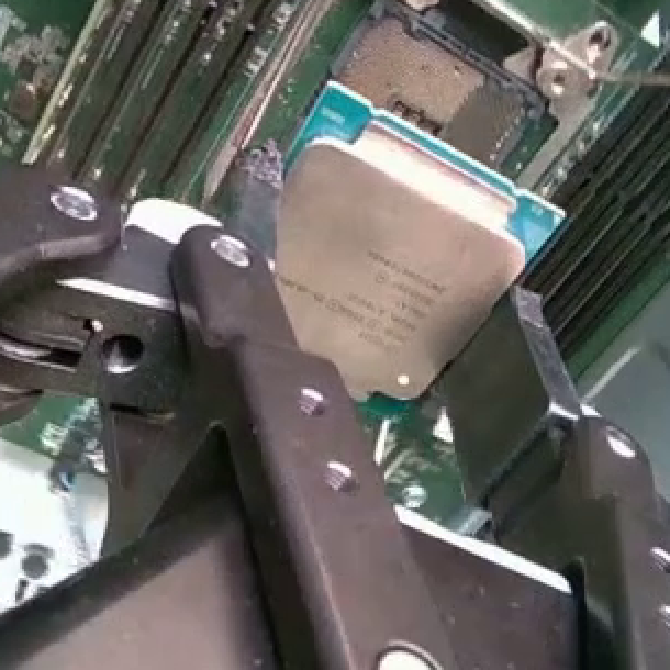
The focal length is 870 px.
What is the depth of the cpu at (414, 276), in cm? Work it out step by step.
Physical span ≈ 4.2 cm
Edges: (282, 197), (486, 319)
Span in the image = √((486 − 282)² + (319 − 197)²) = 238 px
Distance from the camera = focal length × physical span / span in the image = 870 × 4.2 / 238 = 15.4 cm
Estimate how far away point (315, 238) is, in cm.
14.4
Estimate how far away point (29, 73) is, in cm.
21.2
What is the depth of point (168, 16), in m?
0.201
